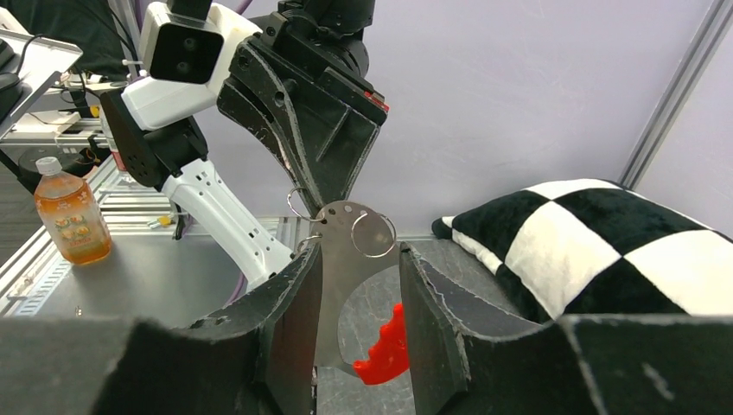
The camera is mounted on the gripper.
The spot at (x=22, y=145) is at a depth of 41.7in.
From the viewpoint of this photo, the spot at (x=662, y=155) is 31.0in away.
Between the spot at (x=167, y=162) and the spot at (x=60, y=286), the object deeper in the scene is the spot at (x=60, y=286).
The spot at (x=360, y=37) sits 12.9in from the camera.
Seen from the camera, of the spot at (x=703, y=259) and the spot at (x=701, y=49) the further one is the spot at (x=701, y=49).
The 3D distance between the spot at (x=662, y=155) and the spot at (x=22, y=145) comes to 64.5in.
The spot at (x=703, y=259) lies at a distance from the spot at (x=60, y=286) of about 40.1in.
